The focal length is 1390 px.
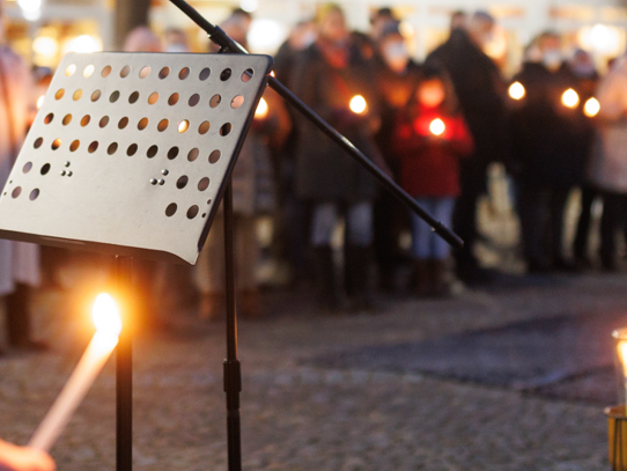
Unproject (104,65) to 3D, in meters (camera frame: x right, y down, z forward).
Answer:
(-0.44, -0.36, 2.87)

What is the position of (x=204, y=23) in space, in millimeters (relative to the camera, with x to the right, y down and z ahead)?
(-240, -465, 3017)

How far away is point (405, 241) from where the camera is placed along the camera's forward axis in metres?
12.9

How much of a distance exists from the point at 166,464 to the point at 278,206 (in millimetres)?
5825

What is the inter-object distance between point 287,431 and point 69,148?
3458 millimetres

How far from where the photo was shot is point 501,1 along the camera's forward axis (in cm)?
3103

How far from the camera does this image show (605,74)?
1186cm

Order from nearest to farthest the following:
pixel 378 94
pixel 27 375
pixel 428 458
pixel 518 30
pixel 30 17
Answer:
pixel 428 458
pixel 27 375
pixel 378 94
pixel 30 17
pixel 518 30

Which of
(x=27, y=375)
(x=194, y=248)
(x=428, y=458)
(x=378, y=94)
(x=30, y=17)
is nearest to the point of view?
(x=194, y=248)

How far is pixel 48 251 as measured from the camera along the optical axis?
32.1 ft

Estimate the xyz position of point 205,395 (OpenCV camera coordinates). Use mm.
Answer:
(-529, 776, 6796)

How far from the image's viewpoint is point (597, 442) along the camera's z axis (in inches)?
232

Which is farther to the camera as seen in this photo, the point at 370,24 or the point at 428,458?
the point at 370,24

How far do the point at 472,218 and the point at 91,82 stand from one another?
27.1ft

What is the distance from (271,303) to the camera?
32.7 feet

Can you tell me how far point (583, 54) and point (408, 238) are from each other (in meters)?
2.22

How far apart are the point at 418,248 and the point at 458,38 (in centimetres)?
190

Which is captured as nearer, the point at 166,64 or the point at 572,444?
the point at 166,64

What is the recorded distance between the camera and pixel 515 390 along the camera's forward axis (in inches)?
273

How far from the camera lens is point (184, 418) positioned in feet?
20.7

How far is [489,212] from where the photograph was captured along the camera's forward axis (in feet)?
53.6

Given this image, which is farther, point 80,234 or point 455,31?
point 455,31

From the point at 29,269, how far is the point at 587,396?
3281mm
